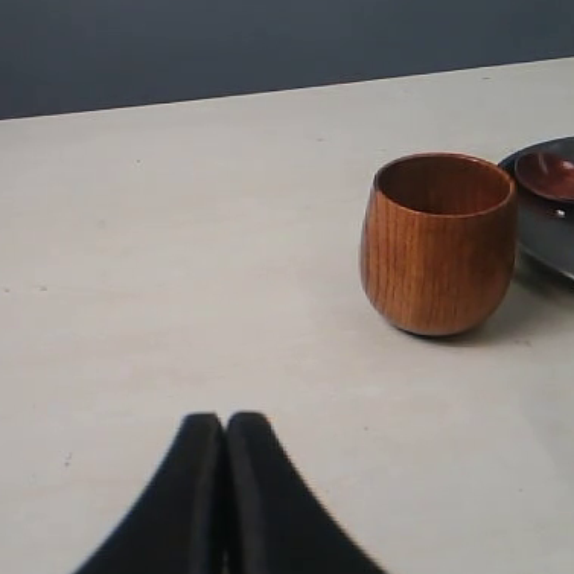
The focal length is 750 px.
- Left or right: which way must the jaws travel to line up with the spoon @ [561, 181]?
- Right
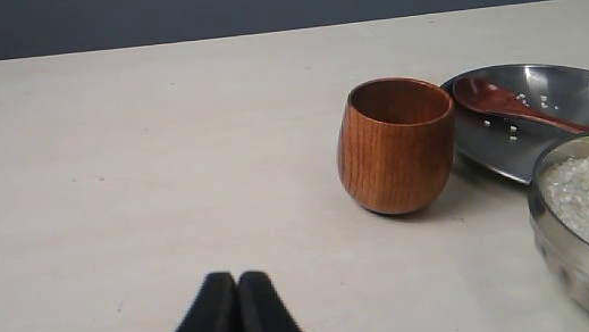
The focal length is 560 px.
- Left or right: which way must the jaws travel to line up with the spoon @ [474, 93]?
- Right
